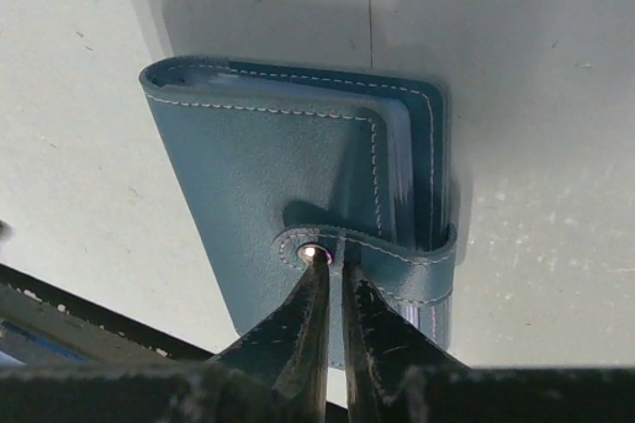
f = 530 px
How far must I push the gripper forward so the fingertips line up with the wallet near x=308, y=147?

About 9 mm along the axis.

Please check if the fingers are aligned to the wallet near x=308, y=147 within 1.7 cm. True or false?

false

